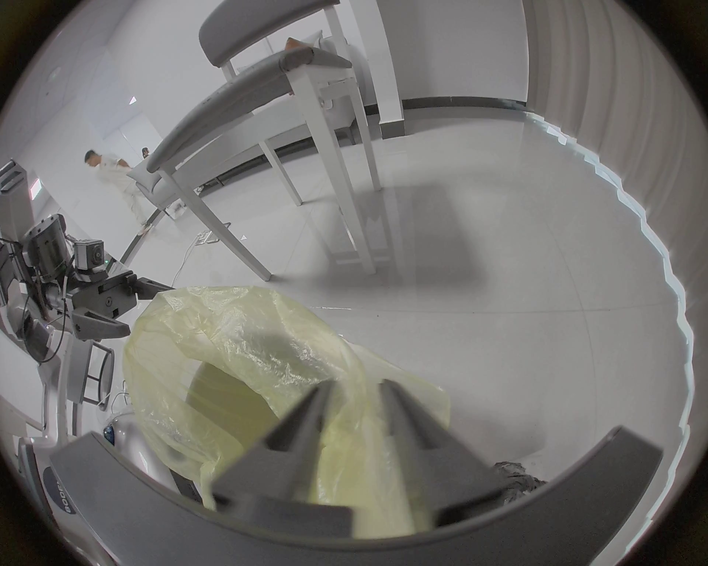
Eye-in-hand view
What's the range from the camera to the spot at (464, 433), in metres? The distance from the camera to the spot at (464, 433) is 0.246 m.
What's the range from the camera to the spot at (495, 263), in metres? The distance from the camera to the spot at (495, 263) is 0.386 m.
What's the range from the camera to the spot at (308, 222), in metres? The distance from the camera to the spot at (308, 222) is 0.666 m.
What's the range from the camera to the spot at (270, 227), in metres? The distance from the camera to the spot at (270, 227) is 0.728 m.
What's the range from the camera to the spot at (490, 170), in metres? The distance from the camera to the spot at (490, 170) is 0.567 m.
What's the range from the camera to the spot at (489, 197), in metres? The distance from the camera to the spot at (489, 197) is 0.496 m.
